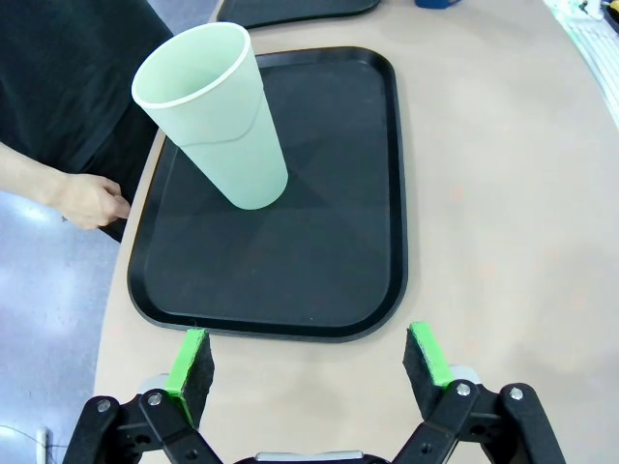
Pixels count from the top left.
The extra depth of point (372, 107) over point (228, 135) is 5.2 inches.
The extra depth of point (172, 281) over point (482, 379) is 3.1 inches.
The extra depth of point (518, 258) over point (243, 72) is 3.0 inches.
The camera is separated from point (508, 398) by 3.2 inches.
